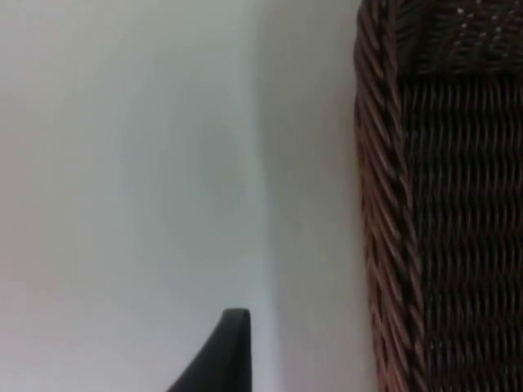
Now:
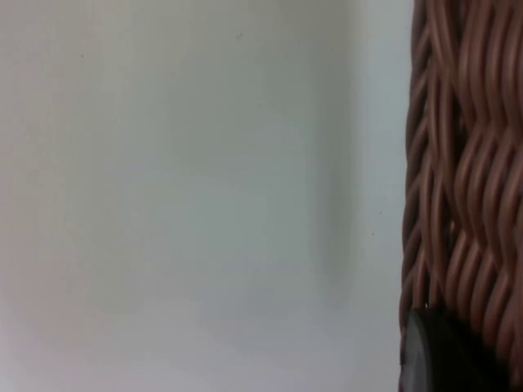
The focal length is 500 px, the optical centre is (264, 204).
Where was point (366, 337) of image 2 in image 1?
out of view
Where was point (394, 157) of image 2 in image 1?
out of view
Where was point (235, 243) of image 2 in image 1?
out of view
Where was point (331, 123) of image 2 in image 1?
out of view
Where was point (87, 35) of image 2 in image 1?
out of view
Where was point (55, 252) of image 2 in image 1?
out of view
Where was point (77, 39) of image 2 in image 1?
out of view
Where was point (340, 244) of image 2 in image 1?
out of view
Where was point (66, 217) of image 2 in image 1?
out of view
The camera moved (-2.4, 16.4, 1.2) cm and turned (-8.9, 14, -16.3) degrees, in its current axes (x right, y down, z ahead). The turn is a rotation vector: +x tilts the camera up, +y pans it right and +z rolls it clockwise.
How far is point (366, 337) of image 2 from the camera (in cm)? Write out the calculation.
In image 1: out of view, so can't triangulate
Estimated depth ≈ 35.5 cm
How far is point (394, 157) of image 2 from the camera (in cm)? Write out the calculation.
In image 1: out of view, so can't triangulate
Estimated depth ≈ 33.6 cm
